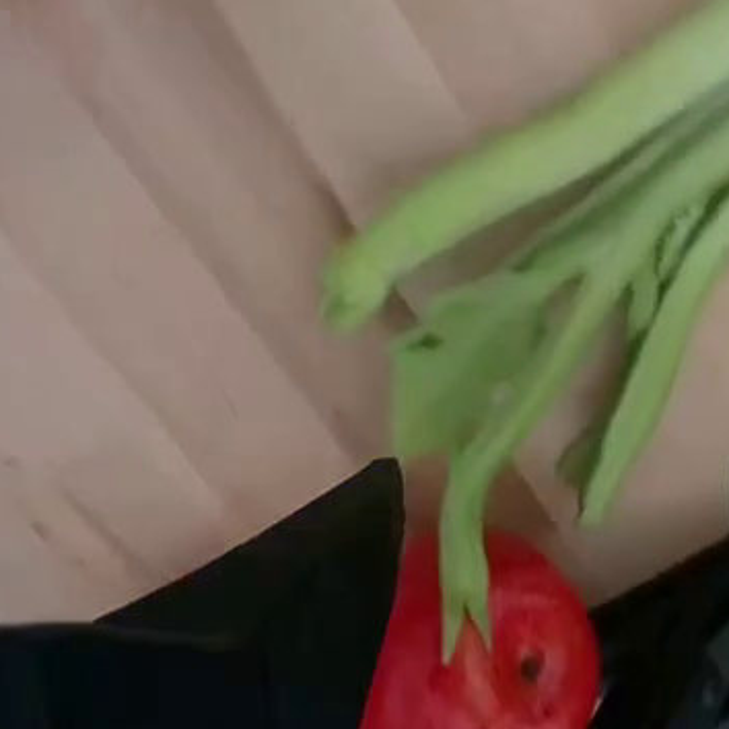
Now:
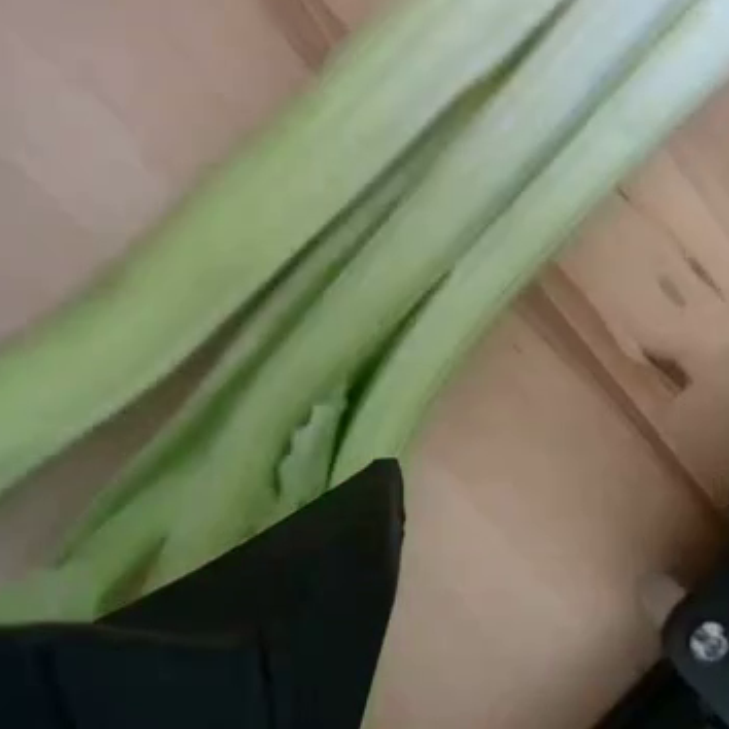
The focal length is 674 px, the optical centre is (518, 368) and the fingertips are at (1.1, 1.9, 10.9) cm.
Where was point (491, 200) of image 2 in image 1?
out of view
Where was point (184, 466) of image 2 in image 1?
[596, 230]
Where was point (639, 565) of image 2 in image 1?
out of view
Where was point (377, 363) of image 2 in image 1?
out of view
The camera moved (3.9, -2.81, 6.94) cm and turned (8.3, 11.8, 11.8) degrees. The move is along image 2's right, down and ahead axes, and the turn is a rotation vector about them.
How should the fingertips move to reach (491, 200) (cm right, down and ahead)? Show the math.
In image 1: out of view, so can't triangulate
Depth by eye ≈ 12.2 cm
Right of the camera = (x - centre x) × depth / focal length = (491 - 518) × 12.2 / 674 = -0.5 cm
Down from the camera = (y - centre y) × depth / focal length = (200 - 368) × 12.2 / 674 = -3.0 cm
Offset = (right, down, depth) - fingertips = (-0.5, -3.0, 12.2) - (1.1, 1.9, 10.9) = (-1.6, -4.9, 1.3) cm
If I closed now, would that point be between the fingertips? no
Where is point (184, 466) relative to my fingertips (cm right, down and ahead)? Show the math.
In image 1: (596, 230)
Lens distortion: small
Corrected for the turn = (596, 230) rotated by (-8.3, -11.8, -11.8) degrees = (438, 330)
Disparity in x = 438 - 184 = 254 px
Pixels from centre = 438 - 518 = -80 px
Depth = (focal length × move right - pixels from centre × move ahead) / disparity = (674 × 3.9 - (-80) × 6.94) / 254 = (2628.6 - (-555.2)) / 254 = 3183.8 / 254 = 12.5 cm
Right of the camera = (x - centre x) × depth / focal length = (184 - 518) × 12.5 / 674 = -6.2 cm
Down from the camera = (y - centre y) × depth / focal length = (466 - 368) × 12.5 / 674 = 1.8 cm
Offset = (right, down, depth) - fingertips = (-6.2, 1.8, 12.5) - (1.1, 1.9, 10.9) = (-7.3, -0.1, 1.6) cm
If I closed now, would that point be between the fingertips? no
